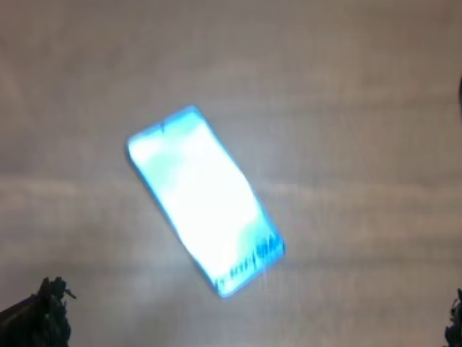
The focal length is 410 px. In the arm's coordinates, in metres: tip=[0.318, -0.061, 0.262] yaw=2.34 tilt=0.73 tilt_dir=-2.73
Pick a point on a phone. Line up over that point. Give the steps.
Phone: pixel (189, 170)
Spot straight below the gripper: (166, 273)
Offset right in the picture ~ 0.015 m
Offset up in the picture ~ 0.089 m
Picture right, in the arm's axes = (cos(yaw), sin(yaw)) = (cos(2.34), sin(2.34)) = (-0.696, 0.718)
Picture up, in the arm's axes = (-sin(yaw), cos(yaw)) = (-0.718, -0.696)
Move = offset right * picture right + offset up * picture up = 0.015 * (-0.696, 0.718) + 0.089 * (-0.718, -0.696) = (-0.074, -0.051) m
Goal = tip + move = (0.318, -0.061) + (-0.074, -0.051) = (0.244, -0.112) m
Length of the move = sqrt((-0.074)**2 + (-0.051)**2) = 0.090 m
Lined up before moving (within 0.02 m)? 0.090 >= 0.02, so no
